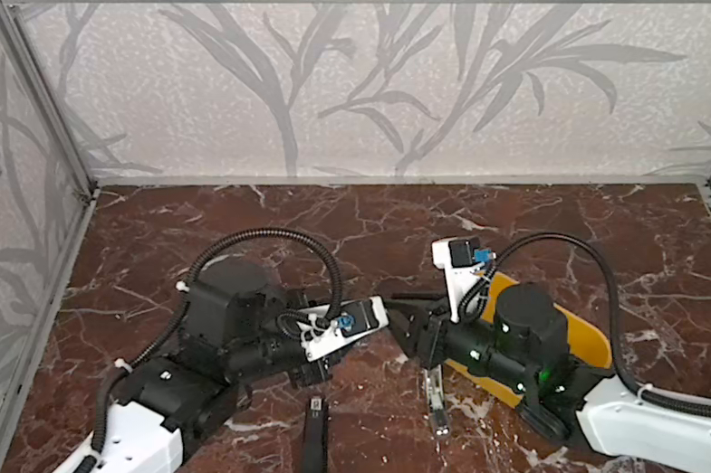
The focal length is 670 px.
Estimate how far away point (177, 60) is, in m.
1.080
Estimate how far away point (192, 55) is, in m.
1.071
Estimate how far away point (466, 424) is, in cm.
93.9
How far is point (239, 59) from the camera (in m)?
1.081
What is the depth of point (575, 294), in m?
1.085
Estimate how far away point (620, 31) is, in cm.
104.9
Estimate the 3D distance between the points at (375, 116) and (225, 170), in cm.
31.0
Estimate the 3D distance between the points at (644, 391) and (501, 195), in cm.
67.0
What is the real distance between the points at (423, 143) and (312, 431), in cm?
56.6
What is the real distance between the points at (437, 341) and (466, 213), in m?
0.502
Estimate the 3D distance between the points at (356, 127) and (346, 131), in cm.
2.0
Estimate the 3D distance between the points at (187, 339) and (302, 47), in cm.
61.3
